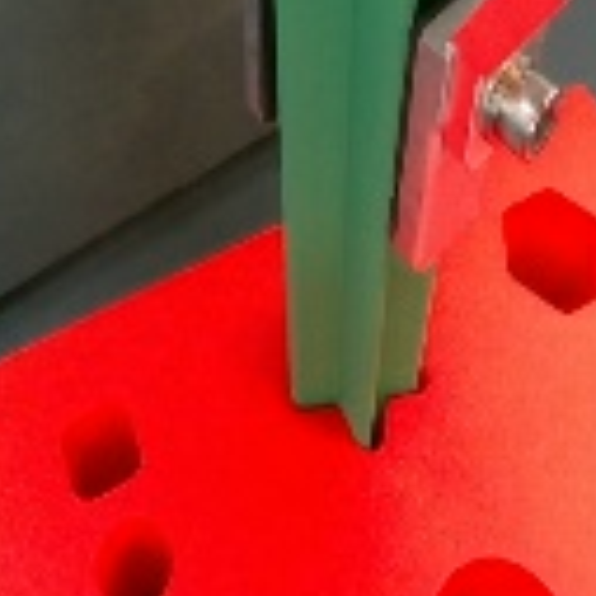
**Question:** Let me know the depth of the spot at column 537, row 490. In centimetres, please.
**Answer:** 19.2 centimetres

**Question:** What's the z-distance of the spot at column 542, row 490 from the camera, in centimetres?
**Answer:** 19.2 centimetres

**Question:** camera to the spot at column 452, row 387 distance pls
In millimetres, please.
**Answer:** 204 millimetres

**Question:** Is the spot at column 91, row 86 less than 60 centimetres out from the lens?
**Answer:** yes

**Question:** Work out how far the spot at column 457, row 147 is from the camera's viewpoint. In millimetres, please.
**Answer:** 118 millimetres

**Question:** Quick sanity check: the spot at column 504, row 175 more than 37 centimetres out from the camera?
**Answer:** no

